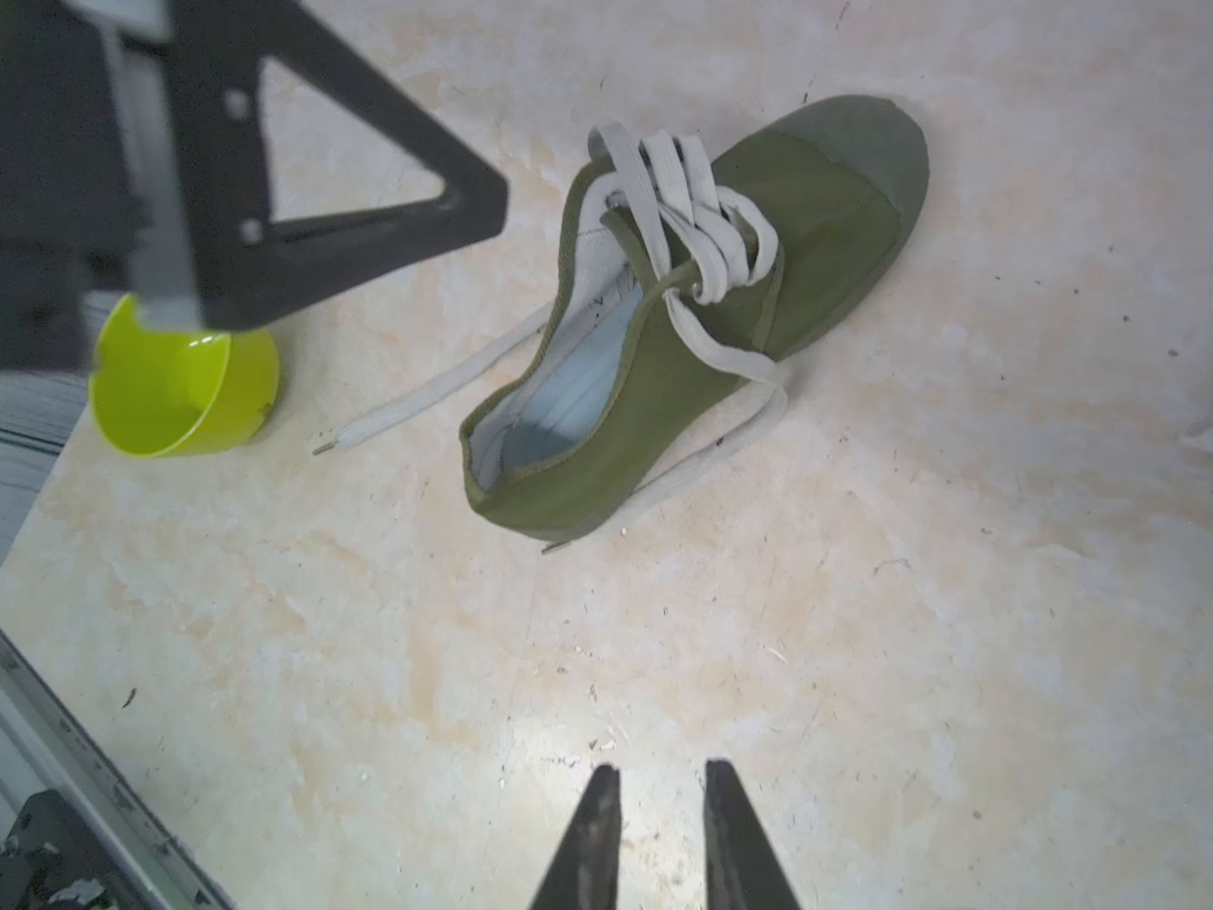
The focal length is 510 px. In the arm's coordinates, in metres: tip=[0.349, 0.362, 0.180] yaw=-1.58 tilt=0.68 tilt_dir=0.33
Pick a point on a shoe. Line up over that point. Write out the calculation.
Shoe: at (716, 260)
Where the gripper would land: (751, 646)
Offset right in the picture ≈ -0.002 m
Offset up in the picture ≈ 0.140 m
Picture right, in the arm's axes = (cos(yaw), sin(yaw)) = (cos(-1.58), sin(-1.58)) = (-0.009, -1.000)
Picture up, in the arm's axes = (-sin(yaw), cos(yaw)) = (1.000, -0.009)
Move = offset right × picture right + offset up × picture up = -0.002 × (-0.009, -1.000) + 0.140 × (1.000, -0.009) = (0.140, 0.001) m
Target = tip + move = (0.349, 0.362) + (0.140, 0.001) = (0.489, 0.363) m
Distance to move = √(0.140² + 0.001²) = 0.140 m
Lined up before the move (within 0.02 m)? 0.140 ≥ 0.02, so no
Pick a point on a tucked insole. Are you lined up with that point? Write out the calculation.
Tucked insole: at (554, 425)
Where the gripper would land: (751, 646)
Offset right in the picture ≈ -0.094 m
Offset up in the picture ≈ 0.101 m
Picture right, in the arm's axes = (cos(yaw), sin(yaw)) = (cos(-1.58), sin(-1.58)) = (-0.009, -1.000)
Picture up, in the arm's axes = (-sin(yaw), cos(yaw)) = (1.000, -0.009)
Move = offset right × picture right + offset up × picture up = -0.094 × (-0.009, -1.000) + 0.101 × (1.000, -0.009) = (0.102, 0.093) m
Target = tip + move = (0.349, 0.362) + (0.102, 0.093) = (0.451, 0.455) m
Distance to move = √(0.102² + 0.093²) = 0.138 m
Lined up (within 0.02 m)? 0.138 ≥ 0.02, so no
